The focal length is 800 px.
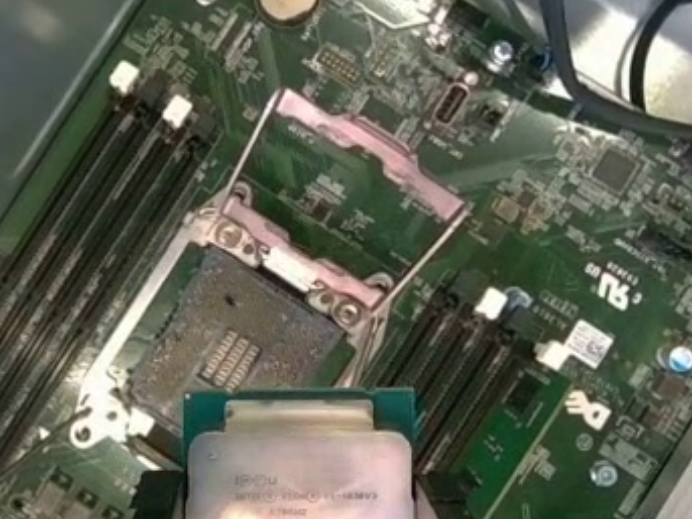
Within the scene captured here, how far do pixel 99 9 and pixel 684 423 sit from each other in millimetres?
229

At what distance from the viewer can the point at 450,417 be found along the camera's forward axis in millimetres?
266

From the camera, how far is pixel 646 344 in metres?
0.275

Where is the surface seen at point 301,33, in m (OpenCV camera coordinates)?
(-0.015, -0.076, 0.264)

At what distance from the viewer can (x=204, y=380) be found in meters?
0.261

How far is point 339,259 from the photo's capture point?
10.50 inches

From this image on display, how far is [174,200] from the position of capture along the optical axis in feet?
0.854

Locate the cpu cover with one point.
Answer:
(388, 156)

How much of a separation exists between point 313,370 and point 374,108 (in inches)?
3.48

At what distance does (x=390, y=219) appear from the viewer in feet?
0.878

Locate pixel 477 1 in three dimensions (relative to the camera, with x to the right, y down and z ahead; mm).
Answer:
(46, -90, 280)

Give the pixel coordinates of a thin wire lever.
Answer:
(414, 265)

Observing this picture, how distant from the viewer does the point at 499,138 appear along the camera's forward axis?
0.270 metres

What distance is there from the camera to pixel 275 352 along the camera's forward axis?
26.3cm

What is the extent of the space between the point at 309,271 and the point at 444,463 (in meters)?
0.075

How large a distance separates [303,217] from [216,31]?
2.72 inches
